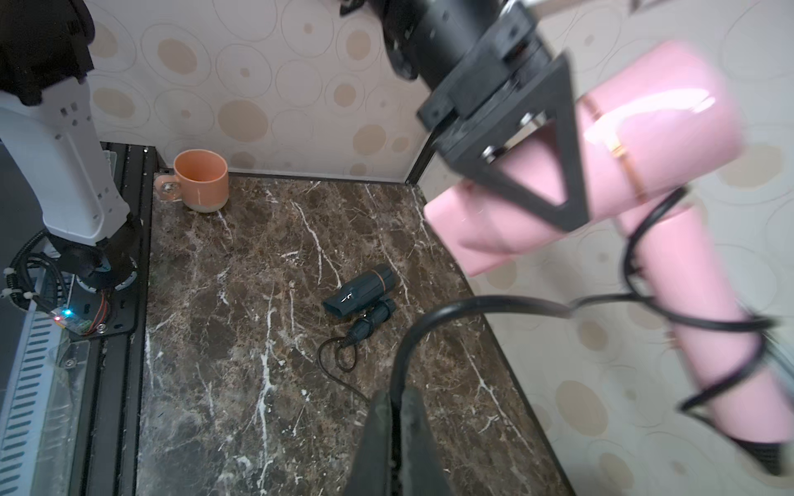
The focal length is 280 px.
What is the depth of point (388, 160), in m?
0.937
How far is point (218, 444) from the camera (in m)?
0.408
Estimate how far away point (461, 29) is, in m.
0.149
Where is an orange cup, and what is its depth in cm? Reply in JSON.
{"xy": [202, 183], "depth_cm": 52.6}
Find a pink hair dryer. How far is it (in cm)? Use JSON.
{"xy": [657, 121], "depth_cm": 13.1}
